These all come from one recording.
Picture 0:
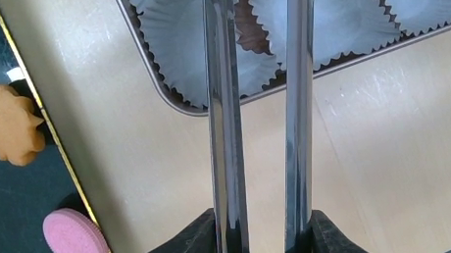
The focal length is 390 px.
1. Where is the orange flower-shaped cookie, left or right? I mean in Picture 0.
Left
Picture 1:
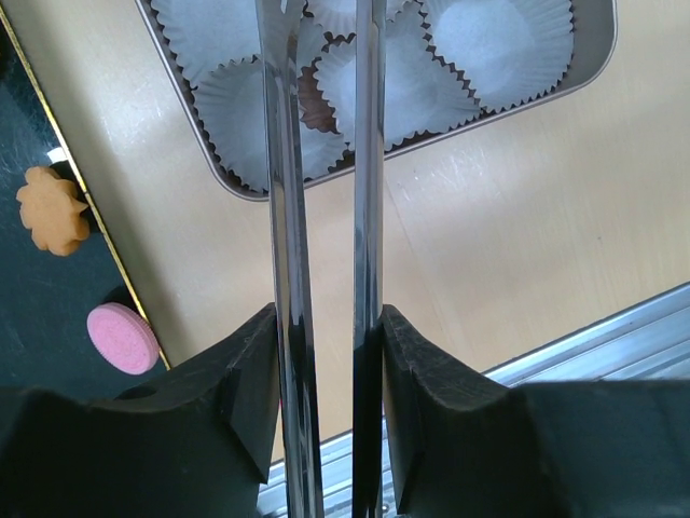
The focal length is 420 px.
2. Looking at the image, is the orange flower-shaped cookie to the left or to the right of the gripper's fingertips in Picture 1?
Left
